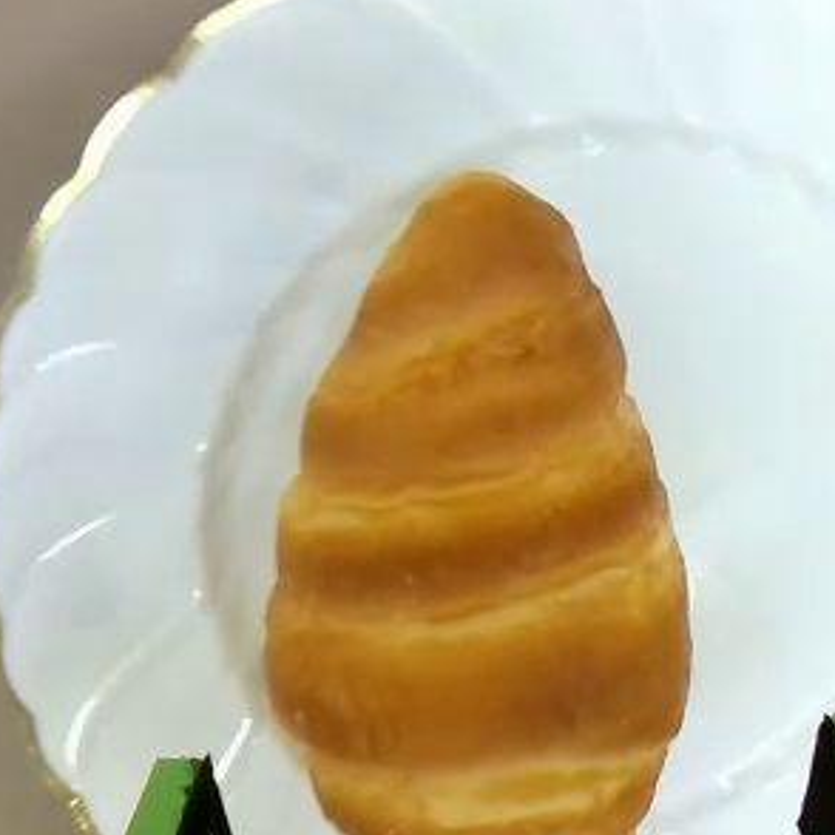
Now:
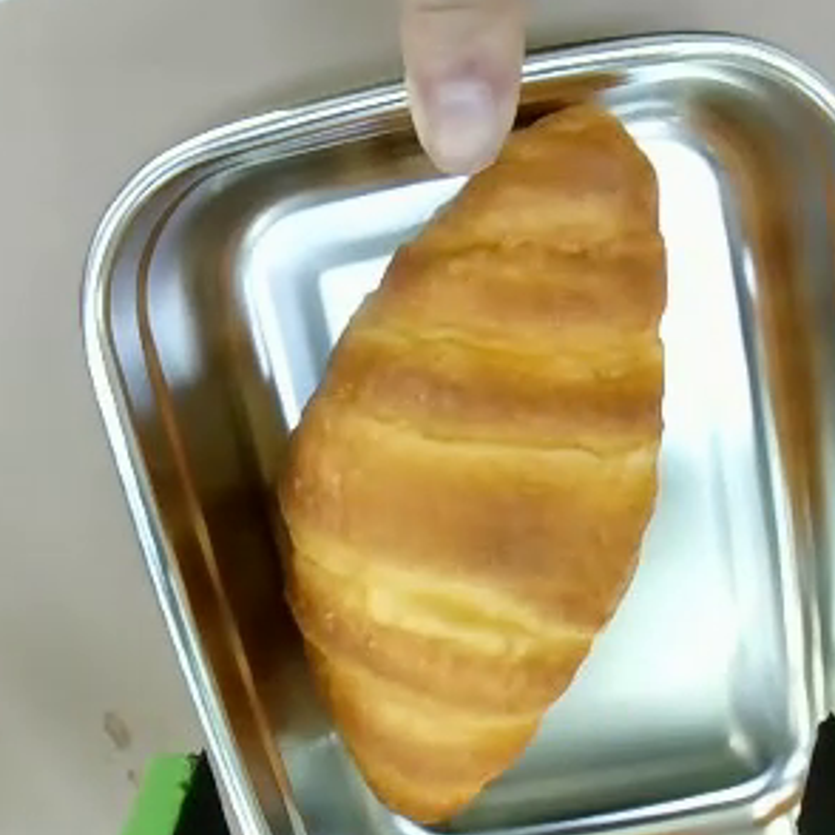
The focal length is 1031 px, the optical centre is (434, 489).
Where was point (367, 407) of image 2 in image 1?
moved
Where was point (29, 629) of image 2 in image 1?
out of view
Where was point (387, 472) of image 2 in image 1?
moved
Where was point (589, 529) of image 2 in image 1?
moved
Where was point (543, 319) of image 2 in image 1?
moved
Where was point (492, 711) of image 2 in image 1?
moved
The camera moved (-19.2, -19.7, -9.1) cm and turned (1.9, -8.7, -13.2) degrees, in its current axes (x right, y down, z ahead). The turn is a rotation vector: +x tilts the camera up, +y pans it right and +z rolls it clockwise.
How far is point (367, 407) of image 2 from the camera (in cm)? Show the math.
In image 1: it moved, so can't triangulate
Estimated depth: about 17.7 cm
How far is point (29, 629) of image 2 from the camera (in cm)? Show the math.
In image 1: out of view, so can't triangulate
Estimated depth: about 23.9 cm
